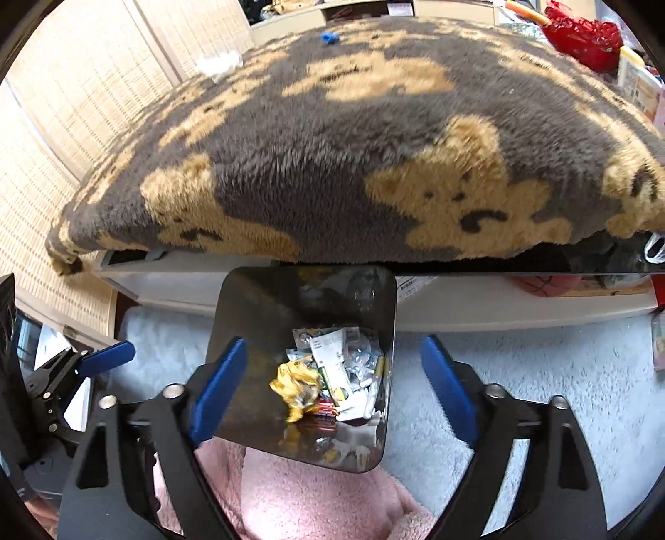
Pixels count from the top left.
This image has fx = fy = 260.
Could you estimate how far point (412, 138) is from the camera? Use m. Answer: 0.096
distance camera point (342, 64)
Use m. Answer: 0.155
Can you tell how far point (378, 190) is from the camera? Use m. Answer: 0.119
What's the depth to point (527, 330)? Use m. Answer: 0.368
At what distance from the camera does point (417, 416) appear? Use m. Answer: 0.367
